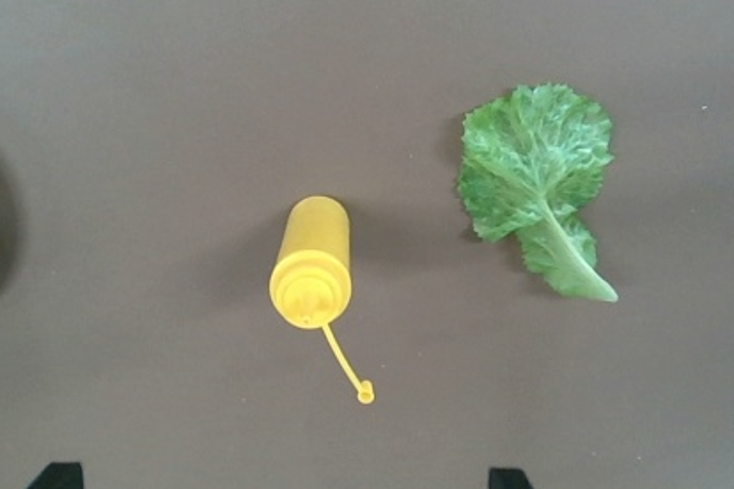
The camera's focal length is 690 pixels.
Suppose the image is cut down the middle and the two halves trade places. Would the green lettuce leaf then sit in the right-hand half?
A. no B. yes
A
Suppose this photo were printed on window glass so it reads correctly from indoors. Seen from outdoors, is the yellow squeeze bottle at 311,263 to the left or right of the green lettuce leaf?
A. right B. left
A
